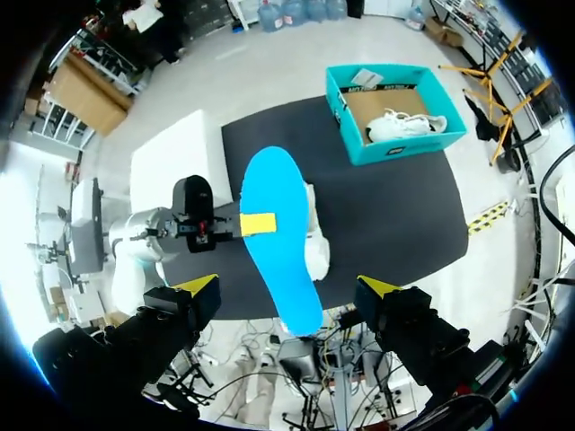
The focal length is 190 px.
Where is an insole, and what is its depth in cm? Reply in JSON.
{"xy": [272, 188], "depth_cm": 23.2}
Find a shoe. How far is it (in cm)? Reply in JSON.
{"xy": [396, 125], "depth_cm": 46.1}
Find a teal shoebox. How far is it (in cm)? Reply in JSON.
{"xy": [362, 90], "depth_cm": 55.5}
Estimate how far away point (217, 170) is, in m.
0.544
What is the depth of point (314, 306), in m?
0.222
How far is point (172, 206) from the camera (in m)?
0.233
